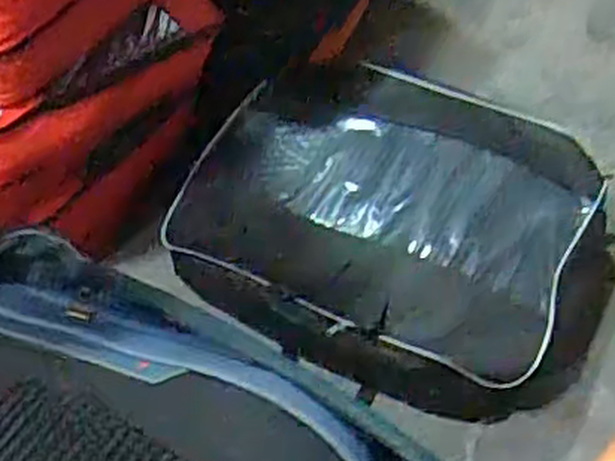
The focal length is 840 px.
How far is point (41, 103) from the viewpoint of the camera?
117.4 centimetres

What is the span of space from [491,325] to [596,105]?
2.487ft

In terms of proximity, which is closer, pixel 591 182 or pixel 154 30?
pixel 154 30

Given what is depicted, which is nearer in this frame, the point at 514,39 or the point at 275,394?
the point at 275,394

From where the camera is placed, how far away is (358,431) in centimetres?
88.9

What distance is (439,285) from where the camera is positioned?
1335 mm

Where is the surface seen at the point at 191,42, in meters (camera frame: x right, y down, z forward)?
(-0.189, -0.306, 1.368)

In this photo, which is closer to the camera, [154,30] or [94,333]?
[94,333]

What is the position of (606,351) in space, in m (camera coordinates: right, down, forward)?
(0.518, 0.209, 1.465)

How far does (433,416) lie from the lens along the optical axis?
1.394 meters

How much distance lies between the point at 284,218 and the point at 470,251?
1.042 feet

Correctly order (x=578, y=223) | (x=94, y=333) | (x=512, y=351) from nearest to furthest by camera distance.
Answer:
(x=94, y=333), (x=512, y=351), (x=578, y=223)

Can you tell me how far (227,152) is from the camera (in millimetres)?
1490

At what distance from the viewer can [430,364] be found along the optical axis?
127.2cm

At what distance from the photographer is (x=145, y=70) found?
125.1cm

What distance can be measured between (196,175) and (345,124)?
0.942 feet

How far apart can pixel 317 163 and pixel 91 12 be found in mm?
514

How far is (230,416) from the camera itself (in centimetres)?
88.2

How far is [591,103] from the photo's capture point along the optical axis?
6.020 feet

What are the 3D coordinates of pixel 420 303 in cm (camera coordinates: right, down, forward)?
(17.5, 11.4, 131.5)

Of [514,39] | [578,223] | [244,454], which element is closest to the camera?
[244,454]

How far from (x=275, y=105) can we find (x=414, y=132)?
0.840 ft

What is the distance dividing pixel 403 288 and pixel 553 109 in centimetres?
66.6
